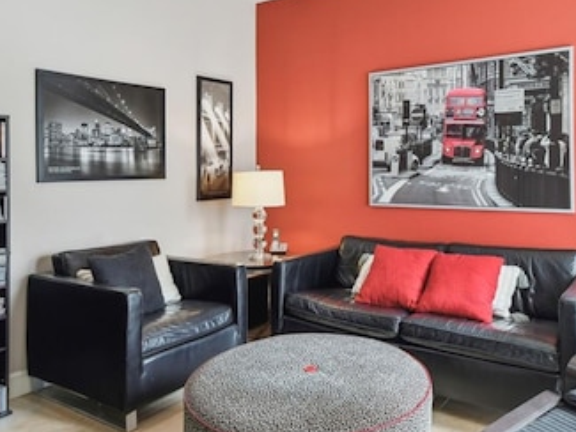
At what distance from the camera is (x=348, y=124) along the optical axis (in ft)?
13.8

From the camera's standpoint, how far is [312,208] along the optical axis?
14.7 feet

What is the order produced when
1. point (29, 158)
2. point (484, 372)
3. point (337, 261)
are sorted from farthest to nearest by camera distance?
point (337, 261), point (29, 158), point (484, 372)

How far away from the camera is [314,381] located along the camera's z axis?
6.83 feet

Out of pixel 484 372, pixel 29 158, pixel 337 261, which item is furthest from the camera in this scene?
pixel 337 261

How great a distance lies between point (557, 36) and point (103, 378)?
327 centimetres

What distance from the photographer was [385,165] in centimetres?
397

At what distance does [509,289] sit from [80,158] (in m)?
2.79

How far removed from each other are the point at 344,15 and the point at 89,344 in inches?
116

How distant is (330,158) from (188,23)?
1.54 metres

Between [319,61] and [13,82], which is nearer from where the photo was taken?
[13,82]

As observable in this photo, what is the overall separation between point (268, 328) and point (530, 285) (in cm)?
209

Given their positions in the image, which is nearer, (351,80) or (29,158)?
(29,158)

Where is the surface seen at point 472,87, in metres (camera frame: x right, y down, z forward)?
(1.27, -0.88, 3.48)

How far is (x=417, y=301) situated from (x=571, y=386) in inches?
51.7

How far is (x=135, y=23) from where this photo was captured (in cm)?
377

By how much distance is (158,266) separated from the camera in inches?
143

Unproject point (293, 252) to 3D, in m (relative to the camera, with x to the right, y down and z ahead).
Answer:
(0.07, 0.29, 4.64)

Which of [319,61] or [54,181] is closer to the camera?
[54,181]

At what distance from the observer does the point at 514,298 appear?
10.3ft

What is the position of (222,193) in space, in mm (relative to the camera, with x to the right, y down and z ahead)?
(-521, -199, 4486)

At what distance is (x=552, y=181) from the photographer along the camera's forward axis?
3.21 metres

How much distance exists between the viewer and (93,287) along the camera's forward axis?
9.57 feet
